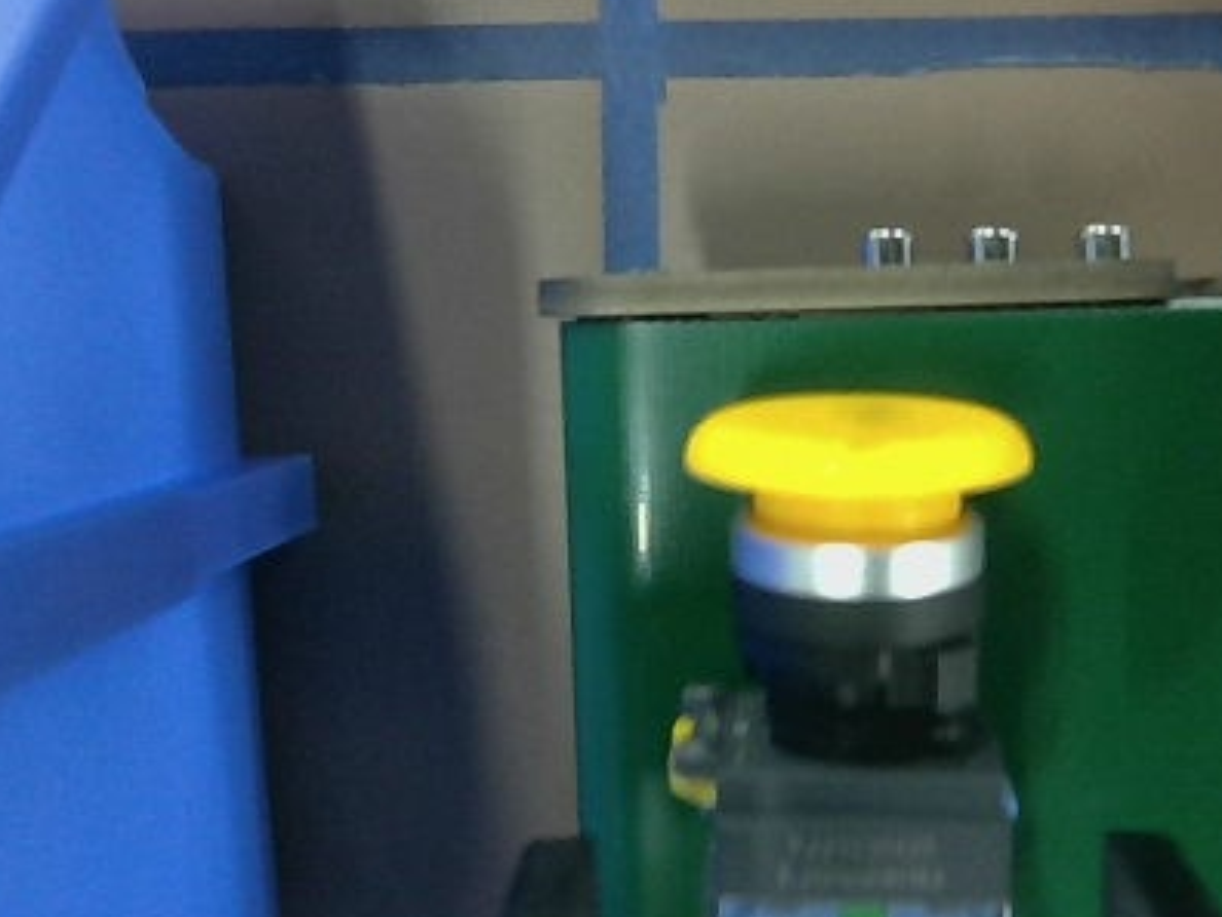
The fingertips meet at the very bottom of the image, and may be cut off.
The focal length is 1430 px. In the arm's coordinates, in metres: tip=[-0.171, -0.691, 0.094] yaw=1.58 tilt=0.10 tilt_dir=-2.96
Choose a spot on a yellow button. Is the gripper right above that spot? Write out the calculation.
Yellow button: pixel (859, 464)
Where the gripper would land: (842, 895)
Error right in the image ≈ 0.002 m
Error up in the image ≈ 0.050 m
Image right, in the arm's axes = (cos(yaw), sin(yaw)) = (cos(1.58), sin(1.58)) = (-0.009, 1.000)
Image up, in the arm's axes = (-sin(yaw), cos(yaw)) = (-1.000, -0.009)
Move = error right × image right + error up × image up = 0.002 × (-0.009, 1.000) + 0.050 × (-1.000, -0.009) = (-0.050, 0.002) m
Goal = tip + move = (-0.171, -0.691) + (-0.050, 0.002) = (-0.221, -0.689) m
Length of the move = √((-0.050)² + 0.002²) = 0.050 m
Lined up (within 0.02 m)? 0.050 ≥ 0.02, so no
